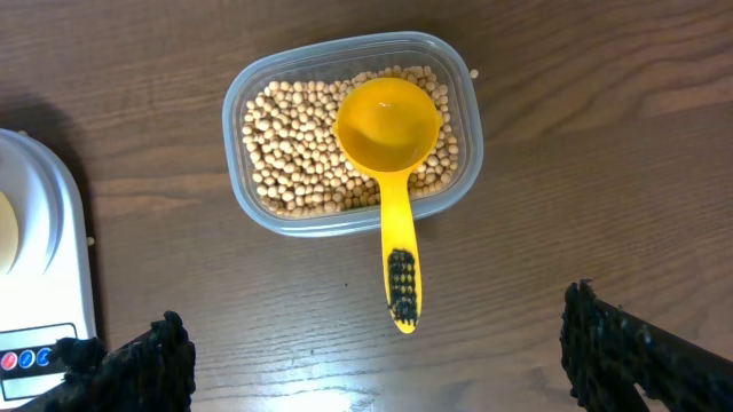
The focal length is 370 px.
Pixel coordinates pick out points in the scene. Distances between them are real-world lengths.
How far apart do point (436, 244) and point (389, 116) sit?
11.4 centimetres

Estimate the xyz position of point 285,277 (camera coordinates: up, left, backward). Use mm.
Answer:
(-60, 63, -305)

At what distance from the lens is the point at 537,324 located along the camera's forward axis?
298 mm

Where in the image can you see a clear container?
(244, 182)

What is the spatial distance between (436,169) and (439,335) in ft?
0.46

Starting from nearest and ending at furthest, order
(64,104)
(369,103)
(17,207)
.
(369,103) < (17,207) < (64,104)

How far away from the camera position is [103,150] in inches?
12.26

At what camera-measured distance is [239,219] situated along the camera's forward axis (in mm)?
307

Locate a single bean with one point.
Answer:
[474,74]

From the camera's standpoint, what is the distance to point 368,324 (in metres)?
0.30

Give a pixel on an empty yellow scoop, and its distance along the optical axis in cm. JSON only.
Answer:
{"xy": [389, 120], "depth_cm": 24.8}

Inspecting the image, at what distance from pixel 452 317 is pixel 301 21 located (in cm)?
27.6

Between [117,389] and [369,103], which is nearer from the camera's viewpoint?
[117,389]

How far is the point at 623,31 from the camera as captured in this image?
12.01 inches

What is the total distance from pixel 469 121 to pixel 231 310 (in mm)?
234

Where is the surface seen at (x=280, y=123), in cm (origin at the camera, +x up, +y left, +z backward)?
(5.5, 5.6, -25.2)

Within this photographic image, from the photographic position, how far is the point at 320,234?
0.24 metres

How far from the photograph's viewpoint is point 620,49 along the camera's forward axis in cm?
30.4

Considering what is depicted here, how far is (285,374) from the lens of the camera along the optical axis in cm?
30.1

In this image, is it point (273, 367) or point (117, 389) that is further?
point (273, 367)
